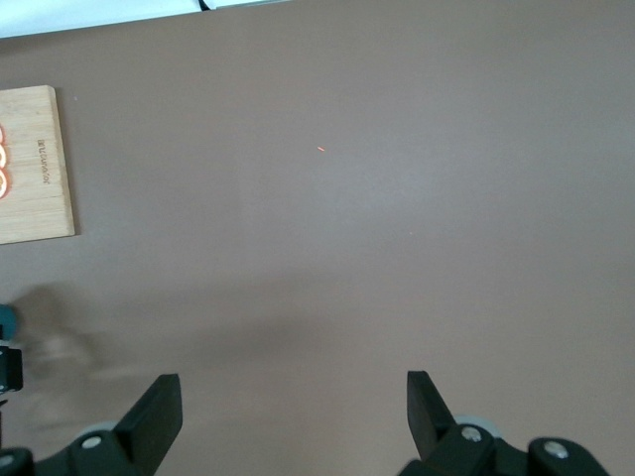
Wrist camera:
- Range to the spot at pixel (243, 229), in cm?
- Depth: 61.5 centimetres.
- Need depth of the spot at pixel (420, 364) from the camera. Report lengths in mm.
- That's 619 millimetres.
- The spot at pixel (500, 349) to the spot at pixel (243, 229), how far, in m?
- 0.457 metres
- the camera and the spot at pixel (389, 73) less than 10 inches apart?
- No
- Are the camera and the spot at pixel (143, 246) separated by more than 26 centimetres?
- Yes
